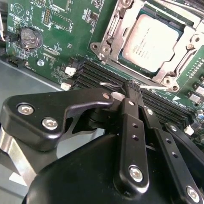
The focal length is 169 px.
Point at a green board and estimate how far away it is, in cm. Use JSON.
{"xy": [58, 25], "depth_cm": 16.9}
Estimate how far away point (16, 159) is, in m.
0.070
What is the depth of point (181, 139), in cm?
11.2
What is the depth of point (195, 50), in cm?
15.2
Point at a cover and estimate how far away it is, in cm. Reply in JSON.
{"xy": [173, 67], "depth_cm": 16.2}
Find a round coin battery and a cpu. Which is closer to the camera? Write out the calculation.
Round coin battery: at (29, 38), depth: about 17.5 cm
Cpu: at (151, 41), depth: about 15.2 cm
Comparison: 15.2 < 17.5
Closer: cpu
